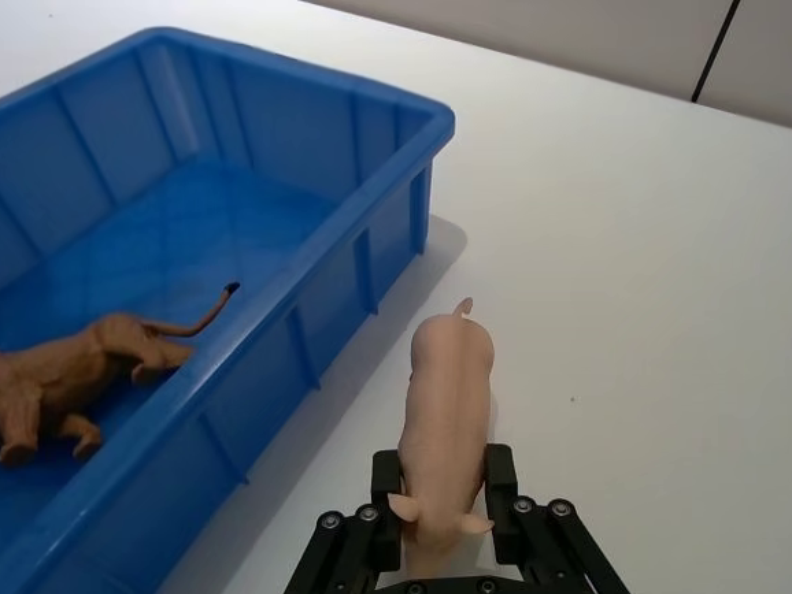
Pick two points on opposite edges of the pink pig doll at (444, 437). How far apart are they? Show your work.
True size ≈ 2.8 cm
Opposite edges: (401, 437), (489, 438)
Size in the image = √((489 − 401)² + (438 − 437)²) = 88 px
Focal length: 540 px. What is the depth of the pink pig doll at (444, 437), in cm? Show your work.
Distance = focal length × true size ÷ size in the image = 540 × 2.8 ÷ 88 = 17.2 cm
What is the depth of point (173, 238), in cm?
27.9
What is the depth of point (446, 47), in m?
0.438
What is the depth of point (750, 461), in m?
0.215
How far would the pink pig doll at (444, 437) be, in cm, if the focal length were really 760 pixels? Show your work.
Distance = focal length × true size ÷ size in the image = 760 × 2.8 ÷ 88 = 24.2 cm
